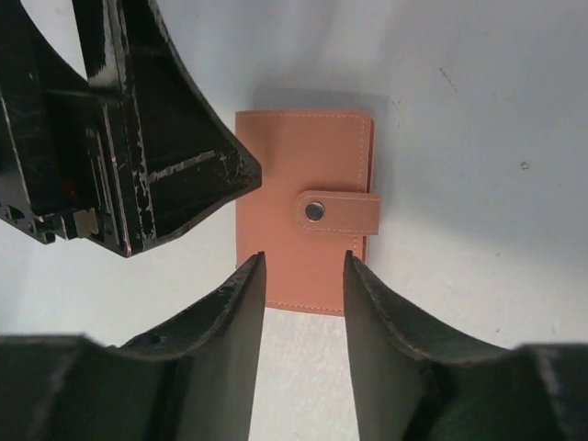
Operator: Depth check: which is nearer the camera, pixel (186, 206) or pixel (52, 38)?
Robot: That's pixel (186, 206).
Operator: If you stretched a string from pixel (442, 356) straight to pixel (204, 44), how long would it be? Roughly is fine.
Robot: Approximately 0.23 m.
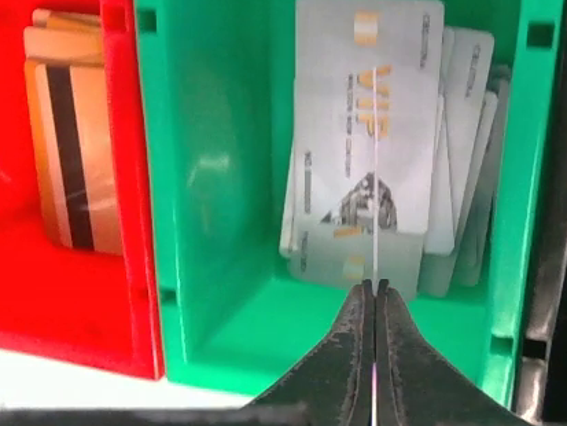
Operator: Depth check: which is nearer the camera, pixel (431, 282) or pixel (530, 213)?
Robot: That's pixel (530, 213).
Operator: If you stretched a string from pixel (411, 309) straight to pixel (530, 213), how long would it be? Roughly is fine.
Robot: Approximately 0.09 m.
